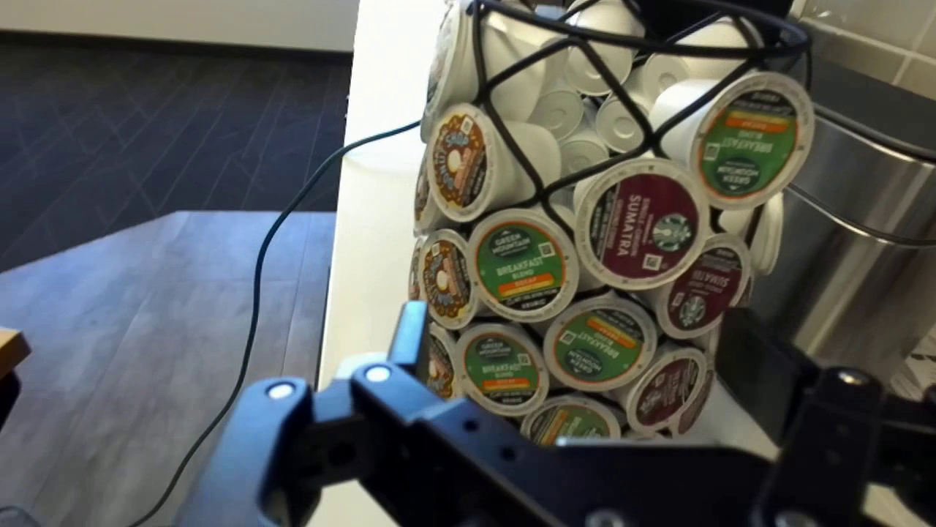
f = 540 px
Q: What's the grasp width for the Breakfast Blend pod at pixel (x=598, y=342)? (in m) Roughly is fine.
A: about 0.05 metres
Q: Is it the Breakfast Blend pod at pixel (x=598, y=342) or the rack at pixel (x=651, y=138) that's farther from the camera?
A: the Breakfast Blend pod
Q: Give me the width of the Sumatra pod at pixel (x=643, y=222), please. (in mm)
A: about 48 millimetres
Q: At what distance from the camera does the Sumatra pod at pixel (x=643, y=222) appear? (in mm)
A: about 196 millimetres
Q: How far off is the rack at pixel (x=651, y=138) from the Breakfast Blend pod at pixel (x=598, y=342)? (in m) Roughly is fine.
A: about 0.09 metres
